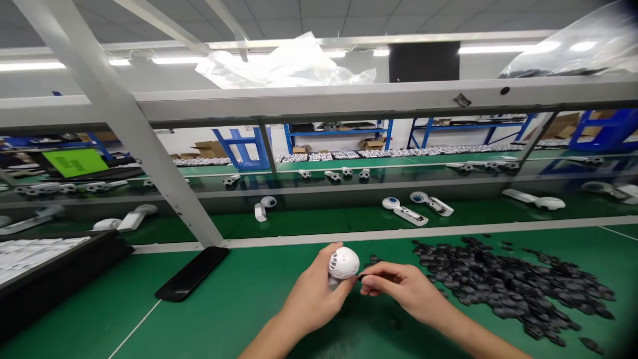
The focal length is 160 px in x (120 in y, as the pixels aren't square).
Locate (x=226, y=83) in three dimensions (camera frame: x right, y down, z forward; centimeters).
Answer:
(-18.9, -25.1, 30.1)

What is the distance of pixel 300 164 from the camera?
2.31m

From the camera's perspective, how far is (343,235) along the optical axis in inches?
19.89

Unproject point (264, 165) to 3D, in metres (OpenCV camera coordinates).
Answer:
(-0.474, -0.171, 1.261)

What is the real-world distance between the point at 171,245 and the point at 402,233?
0.75 meters

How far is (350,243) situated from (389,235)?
133mm

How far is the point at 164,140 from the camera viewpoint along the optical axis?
10.310ft

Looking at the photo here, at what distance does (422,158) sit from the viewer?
7.623 ft

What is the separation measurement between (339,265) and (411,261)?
249 millimetres

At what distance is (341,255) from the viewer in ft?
0.90

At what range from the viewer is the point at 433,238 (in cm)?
46.8

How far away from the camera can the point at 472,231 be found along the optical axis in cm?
49.5

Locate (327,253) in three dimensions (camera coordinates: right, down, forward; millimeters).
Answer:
(8, 173, 280)

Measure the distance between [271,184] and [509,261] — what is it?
53.74 inches

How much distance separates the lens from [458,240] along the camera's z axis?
45.7cm

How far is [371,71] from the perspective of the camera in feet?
1.28
